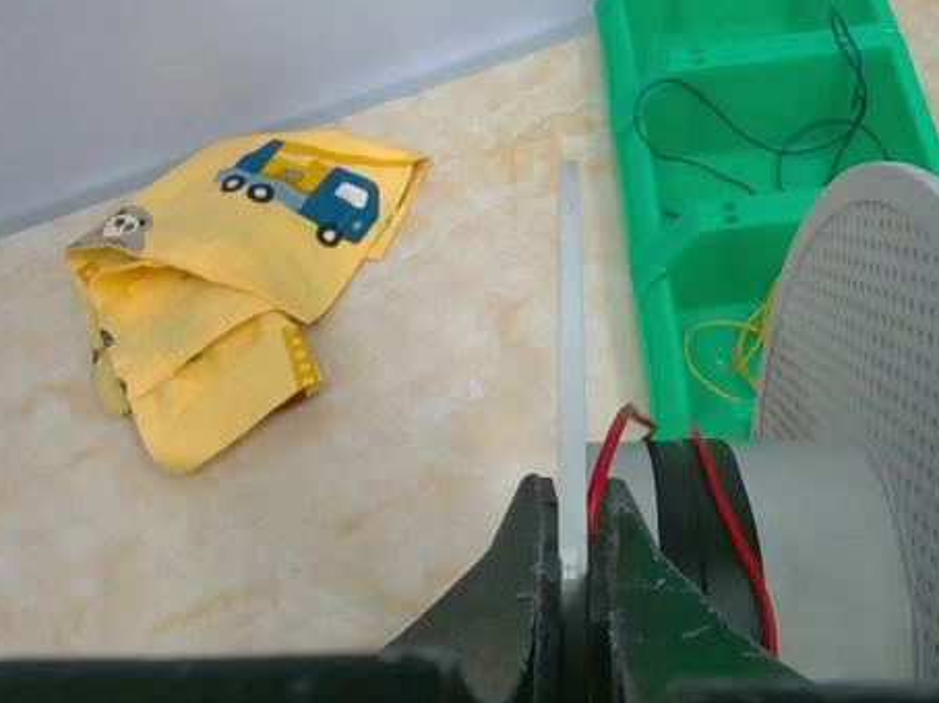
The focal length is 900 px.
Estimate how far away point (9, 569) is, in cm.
51.0
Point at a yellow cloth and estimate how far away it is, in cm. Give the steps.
Location: (228, 255)
Opposite edges: (94, 376), (427, 162)
Size in pixels = √((427 − 94)² + (376 − 162)²) = 396 px
Actual size ≈ 25.6 cm
Distance from the camera = focal length × actual size / size in pixels = 900 × 25.6 / 396 = 58.2 cm
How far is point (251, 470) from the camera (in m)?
0.53
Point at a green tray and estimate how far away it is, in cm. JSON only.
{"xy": [716, 3], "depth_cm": 63.9}
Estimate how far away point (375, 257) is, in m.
0.59
